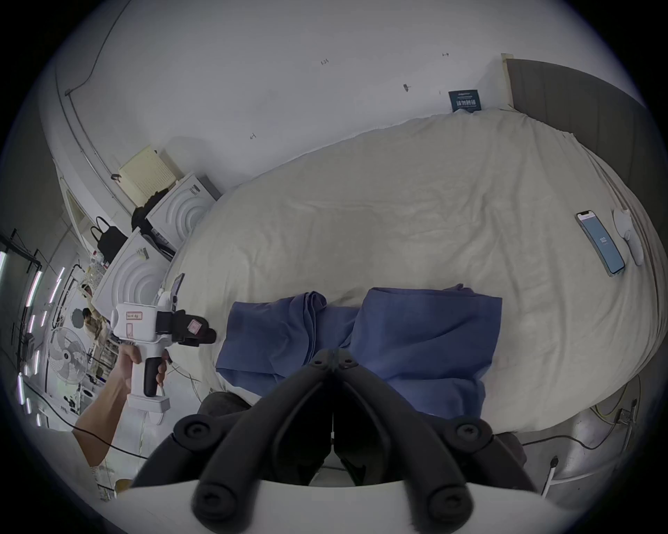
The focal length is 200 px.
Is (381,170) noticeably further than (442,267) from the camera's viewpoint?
Yes

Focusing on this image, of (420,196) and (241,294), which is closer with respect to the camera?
(420,196)

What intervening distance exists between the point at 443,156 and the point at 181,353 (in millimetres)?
954

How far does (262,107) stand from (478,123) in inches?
45.24

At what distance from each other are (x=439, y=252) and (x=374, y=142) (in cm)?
61.9

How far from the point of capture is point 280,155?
3.809 ft

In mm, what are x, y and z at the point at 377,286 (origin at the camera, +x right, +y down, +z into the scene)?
(67, 29, 298)

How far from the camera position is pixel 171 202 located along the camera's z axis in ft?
3.401

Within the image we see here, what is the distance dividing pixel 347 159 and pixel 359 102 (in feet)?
1.700

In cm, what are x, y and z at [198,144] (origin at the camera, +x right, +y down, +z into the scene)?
(-106.8, -97.0, 110.7)

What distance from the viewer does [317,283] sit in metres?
0.353

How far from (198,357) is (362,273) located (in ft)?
1.510

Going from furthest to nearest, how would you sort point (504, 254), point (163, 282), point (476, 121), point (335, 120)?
point (335, 120), point (163, 282), point (476, 121), point (504, 254)

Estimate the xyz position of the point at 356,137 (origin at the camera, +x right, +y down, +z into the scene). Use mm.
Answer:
(111, -635, 824)

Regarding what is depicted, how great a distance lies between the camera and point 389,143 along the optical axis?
2.016 ft

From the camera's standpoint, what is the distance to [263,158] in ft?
3.903

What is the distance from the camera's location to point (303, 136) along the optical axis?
102.9 centimetres

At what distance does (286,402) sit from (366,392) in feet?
0.101

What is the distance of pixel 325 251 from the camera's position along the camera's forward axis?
39.3 centimetres

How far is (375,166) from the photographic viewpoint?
52.9cm

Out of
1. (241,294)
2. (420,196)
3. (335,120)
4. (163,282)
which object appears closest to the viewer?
(420,196)

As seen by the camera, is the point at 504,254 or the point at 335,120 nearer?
the point at 504,254

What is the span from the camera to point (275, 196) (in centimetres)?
70.6
